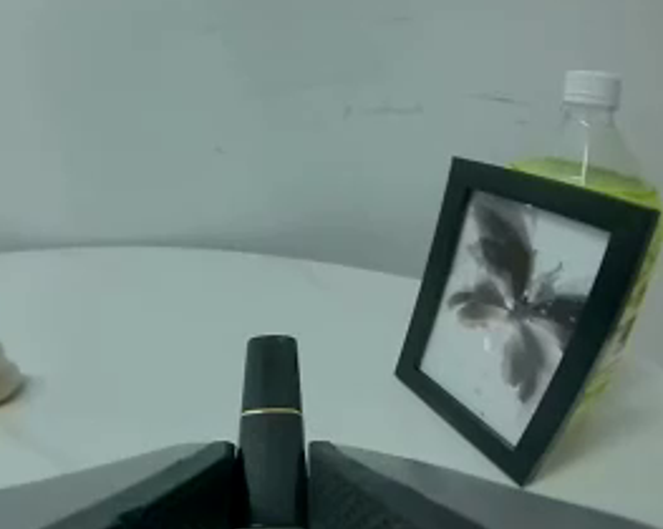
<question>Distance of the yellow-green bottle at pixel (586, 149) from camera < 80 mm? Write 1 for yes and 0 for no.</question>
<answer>0</answer>
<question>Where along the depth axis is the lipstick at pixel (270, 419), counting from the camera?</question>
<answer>From where the picture was taken, the lipstick at pixel (270, 419) is about 125 mm away.</answer>
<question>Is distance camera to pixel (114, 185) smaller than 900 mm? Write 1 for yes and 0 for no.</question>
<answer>1</answer>
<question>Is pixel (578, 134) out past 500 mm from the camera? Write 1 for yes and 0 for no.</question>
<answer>0</answer>
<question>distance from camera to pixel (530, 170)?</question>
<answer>The picture puts pixel (530, 170) at a depth of 203 mm.</answer>
